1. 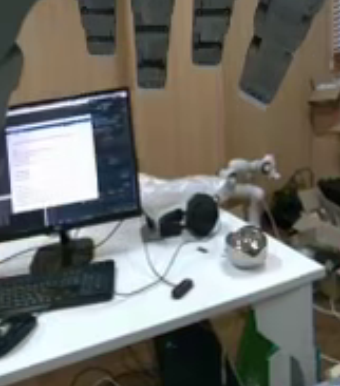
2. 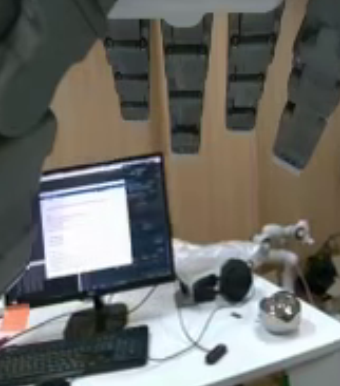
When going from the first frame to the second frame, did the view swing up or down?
Up.

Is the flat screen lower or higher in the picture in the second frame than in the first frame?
Lower.

